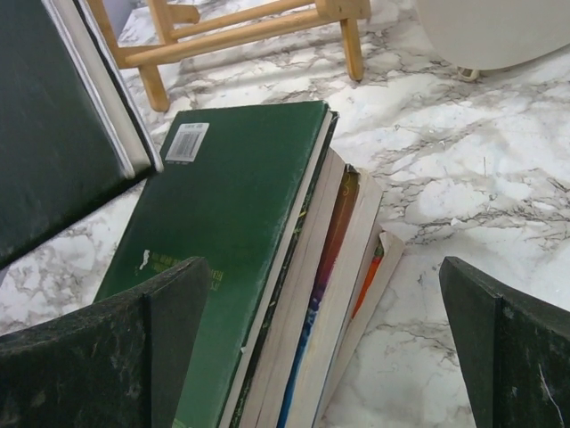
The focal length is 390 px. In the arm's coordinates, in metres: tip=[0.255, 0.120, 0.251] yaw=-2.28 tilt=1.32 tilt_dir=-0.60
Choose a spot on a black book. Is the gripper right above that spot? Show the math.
Black book: at (57, 152)
Spot straight below the gripper: (435, 335)
Offset right in the picture: about -0.099 m
Offset up in the picture: about 0.047 m
Picture right, in the arm's axes = (cos(yaw), sin(yaw)) = (cos(-2.28), sin(-2.28)) = (-0.651, -0.759)
Picture up, in the arm's axes = (-sin(yaw), cos(yaw)) = (0.759, -0.651)
Move = offset right * picture right + offset up * picture up = -0.099 * (-0.651, -0.759) + 0.047 * (0.759, -0.651) = (0.100, 0.045) m
New position = tip + move = (0.255, 0.120) + (0.100, 0.045) = (0.355, 0.165) m
Length of the move = sqrt(0.100^2 + 0.045^2) = 0.110 m
Lined up (within 0.02 m)? 0.110 >= 0.02, so no
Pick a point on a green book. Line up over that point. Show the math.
Green book: at (219, 207)
Spot straight below the gripper: (435, 335)
Offset right in the picture: about -0.090 m
Offset up in the picture: about 0.060 m
Picture right, in the arm's axes = (cos(yaw), sin(yaw)) = (cos(-2.28), sin(-2.28)) = (-0.651, -0.759)
Picture up, in the arm's axes = (-sin(yaw), cos(yaw)) = (0.759, -0.651)
Move = offset right * picture right + offset up * picture up = -0.090 * (-0.651, -0.759) + 0.060 * (0.759, -0.651) = (0.104, 0.029) m
New position = tip + move = (0.255, 0.120) + (0.104, 0.029) = (0.359, 0.149) m
Length of the move = sqrt(0.104^2 + 0.029^2) = 0.108 m
Already lined up (within 0.02 m)? 0.108 >= 0.02, so no
